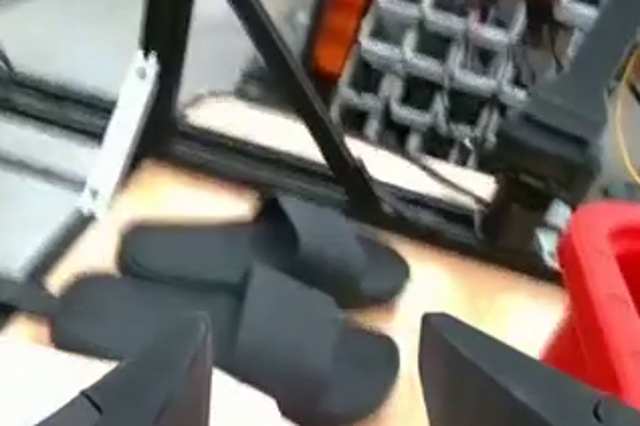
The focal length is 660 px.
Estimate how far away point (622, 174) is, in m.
2.68
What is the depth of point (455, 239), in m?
0.62
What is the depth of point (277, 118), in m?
0.73
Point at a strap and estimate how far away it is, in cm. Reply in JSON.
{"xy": [291, 315], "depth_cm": 42.9}
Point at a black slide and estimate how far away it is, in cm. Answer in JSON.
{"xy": [299, 239], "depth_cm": 49.1}
